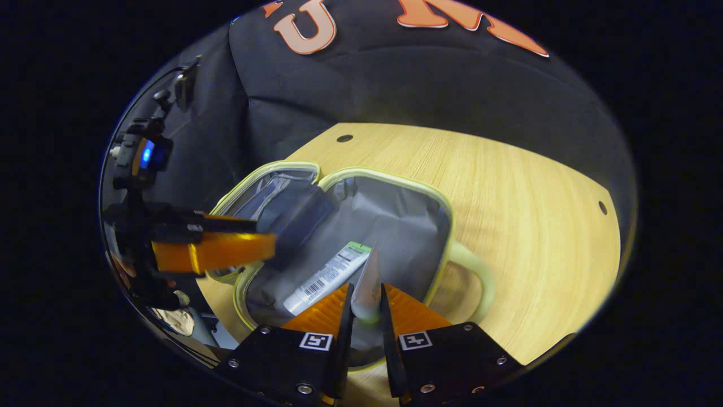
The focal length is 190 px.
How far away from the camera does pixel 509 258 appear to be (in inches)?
8.13

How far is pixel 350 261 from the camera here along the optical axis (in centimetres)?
22.9

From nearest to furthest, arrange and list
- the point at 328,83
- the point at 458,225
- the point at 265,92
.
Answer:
the point at 458,225 < the point at 328,83 < the point at 265,92

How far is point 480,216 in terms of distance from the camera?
0.268 m

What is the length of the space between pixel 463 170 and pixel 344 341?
1.306 ft

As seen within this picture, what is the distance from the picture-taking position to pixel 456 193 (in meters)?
0.312

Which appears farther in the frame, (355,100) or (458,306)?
(355,100)

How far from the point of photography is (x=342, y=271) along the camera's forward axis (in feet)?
0.725

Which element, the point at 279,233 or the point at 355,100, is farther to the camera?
the point at 355,100

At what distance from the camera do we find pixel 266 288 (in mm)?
215

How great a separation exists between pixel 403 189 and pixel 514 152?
40.7cm

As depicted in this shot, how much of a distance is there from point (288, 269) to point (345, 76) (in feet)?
1.958

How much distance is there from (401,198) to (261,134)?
0.800 meters

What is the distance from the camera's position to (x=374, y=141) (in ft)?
1.604

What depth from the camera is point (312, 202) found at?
0.854ft

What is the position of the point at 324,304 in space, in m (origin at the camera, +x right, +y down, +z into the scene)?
(-0.027, 0.073, 0.106)

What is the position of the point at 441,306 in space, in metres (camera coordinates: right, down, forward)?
(0.102, 0.145, 0.191)

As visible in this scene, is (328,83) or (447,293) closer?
(447,293)

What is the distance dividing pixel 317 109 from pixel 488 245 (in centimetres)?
73.8

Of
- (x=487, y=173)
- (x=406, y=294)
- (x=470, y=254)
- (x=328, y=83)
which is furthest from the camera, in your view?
(x=328, y=83)

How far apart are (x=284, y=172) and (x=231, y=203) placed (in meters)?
0.138

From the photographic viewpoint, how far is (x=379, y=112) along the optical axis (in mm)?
508

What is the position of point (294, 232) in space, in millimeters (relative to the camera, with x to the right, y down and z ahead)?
(-99, 37, 242)
